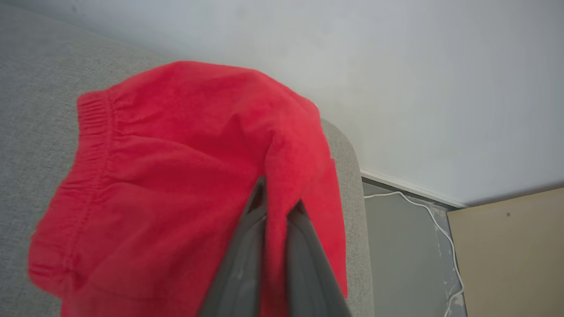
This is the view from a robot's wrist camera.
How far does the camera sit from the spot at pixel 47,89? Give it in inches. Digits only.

5.2

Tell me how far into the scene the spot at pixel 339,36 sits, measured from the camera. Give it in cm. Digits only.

33.0

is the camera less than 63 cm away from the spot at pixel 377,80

Yes

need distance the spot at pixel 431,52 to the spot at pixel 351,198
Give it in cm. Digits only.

27.2

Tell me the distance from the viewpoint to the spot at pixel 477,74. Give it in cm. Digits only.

33.8

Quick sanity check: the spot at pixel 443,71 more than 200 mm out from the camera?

Yes

